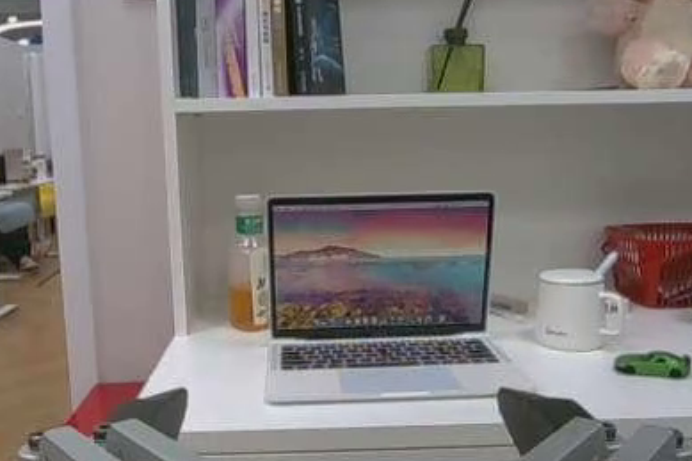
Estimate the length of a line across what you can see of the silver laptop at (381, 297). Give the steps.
Physical size ~ 29.2 cm
Edge pixels: (272, 301), (485, 295)
Apparent size = sqrt((485 - 272)**2 + (301 - 295)**2) = 213 px
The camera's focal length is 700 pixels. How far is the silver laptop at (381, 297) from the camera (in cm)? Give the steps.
Distance = focal length * physical size / apparent size = 700 * 29.2 / 213 = 96.0 cm
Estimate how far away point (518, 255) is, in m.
1.275
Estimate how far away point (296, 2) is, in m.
1.018
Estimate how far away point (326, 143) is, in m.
1.239
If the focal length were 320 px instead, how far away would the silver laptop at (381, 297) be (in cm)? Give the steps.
Distance = focal length * physical size / apparent size = 320 * 29.2 / 213 = 43.9 cm
